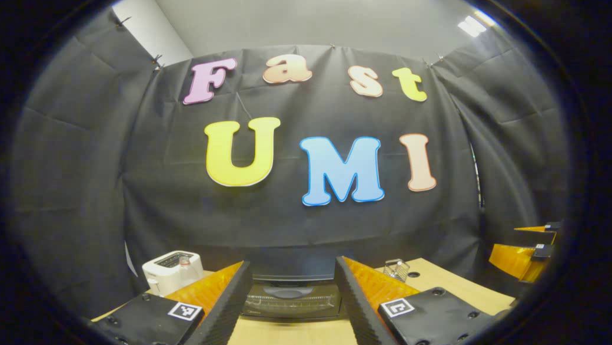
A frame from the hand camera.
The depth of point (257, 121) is 83.0 centimetres.
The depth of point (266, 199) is 78.0 centimetres.
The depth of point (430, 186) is 80.8 centimetres.
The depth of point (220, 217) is 74.1 centimetres.
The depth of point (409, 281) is 54.2 centimetres.
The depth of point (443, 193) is 80.9 centimetres.
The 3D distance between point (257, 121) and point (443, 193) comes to 104.4 centimetres.
